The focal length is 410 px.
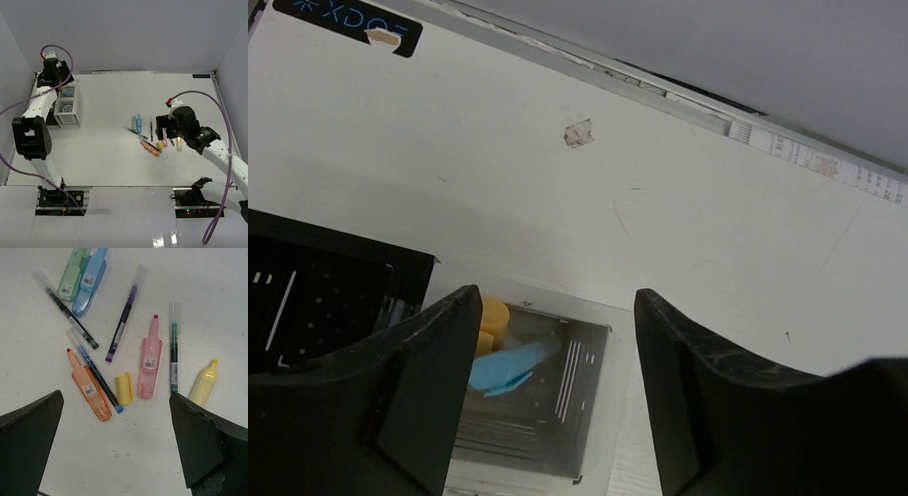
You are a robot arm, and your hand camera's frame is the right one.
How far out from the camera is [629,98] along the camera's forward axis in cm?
37.9

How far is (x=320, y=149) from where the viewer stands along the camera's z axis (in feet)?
1.03

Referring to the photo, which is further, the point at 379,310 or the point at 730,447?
the point at 379,310

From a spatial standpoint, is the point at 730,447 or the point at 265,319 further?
the point at 265,319

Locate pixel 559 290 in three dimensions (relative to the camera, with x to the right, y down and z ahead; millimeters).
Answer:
(-9, 32, 335)

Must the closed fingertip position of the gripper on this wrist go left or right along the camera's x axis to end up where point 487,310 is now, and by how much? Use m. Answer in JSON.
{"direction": "left", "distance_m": 0.035}

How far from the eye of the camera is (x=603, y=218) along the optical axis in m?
0.35

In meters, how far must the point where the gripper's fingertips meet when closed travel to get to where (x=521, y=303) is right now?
0.06

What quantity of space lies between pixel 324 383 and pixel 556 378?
25.4cm

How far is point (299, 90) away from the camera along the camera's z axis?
0.32 meters

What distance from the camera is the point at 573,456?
0.20 m

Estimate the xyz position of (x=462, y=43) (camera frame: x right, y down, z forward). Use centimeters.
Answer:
(-9.4, -18.1, 35.0)

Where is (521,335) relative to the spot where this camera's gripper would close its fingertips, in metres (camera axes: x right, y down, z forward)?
(-0.021, 0.028, 0.069)

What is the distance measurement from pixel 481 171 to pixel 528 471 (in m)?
0.23

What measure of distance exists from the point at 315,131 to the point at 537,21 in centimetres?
20.8

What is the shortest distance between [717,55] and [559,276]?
23.5 cm

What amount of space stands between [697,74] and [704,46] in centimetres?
3.9

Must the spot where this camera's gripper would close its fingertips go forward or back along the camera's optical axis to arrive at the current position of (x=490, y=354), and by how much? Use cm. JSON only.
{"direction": "forward", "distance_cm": 4.5}

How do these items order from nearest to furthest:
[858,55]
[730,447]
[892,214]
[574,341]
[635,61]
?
[730,447] → [574,341] → [858,55] → [635,61] → [892,214]

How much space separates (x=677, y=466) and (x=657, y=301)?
0.159 feet

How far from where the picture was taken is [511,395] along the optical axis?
29.7 centimetres

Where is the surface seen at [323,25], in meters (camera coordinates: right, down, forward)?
(-0.203, -0.184, 0.328)

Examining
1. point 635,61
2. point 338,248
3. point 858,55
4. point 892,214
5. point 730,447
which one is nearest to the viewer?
point 730,447

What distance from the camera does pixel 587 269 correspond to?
34.3 cm

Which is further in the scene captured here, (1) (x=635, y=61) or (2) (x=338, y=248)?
(1) (x=635, y=61)

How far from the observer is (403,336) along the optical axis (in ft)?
0.31

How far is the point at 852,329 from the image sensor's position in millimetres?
389
